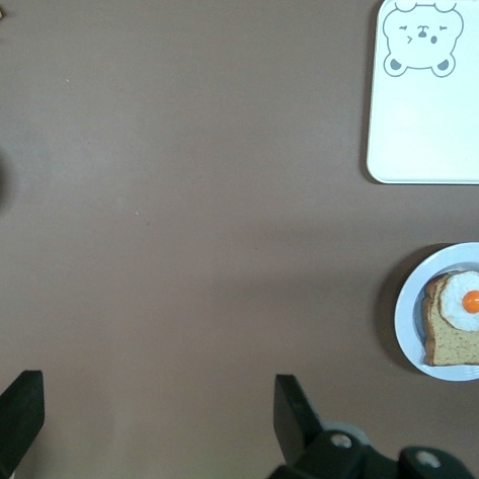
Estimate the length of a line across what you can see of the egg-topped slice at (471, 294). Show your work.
Actual span ~ 9.0 cm
Edges: (471, 271), (471, 330)
Apparent span = 330 - 271 = 59 px
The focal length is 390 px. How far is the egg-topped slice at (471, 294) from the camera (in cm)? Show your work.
Depth = focal length * actual span / apparent span = 390 * 9.0 / 59 = 59.5 cm
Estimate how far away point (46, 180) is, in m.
0.589
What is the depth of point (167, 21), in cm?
55.7
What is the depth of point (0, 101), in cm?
57.1
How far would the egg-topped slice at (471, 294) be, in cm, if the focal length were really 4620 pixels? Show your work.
Depth = focal length * actual span / apparent span = 4620 * 9.0 / 59 = 704.7 cm
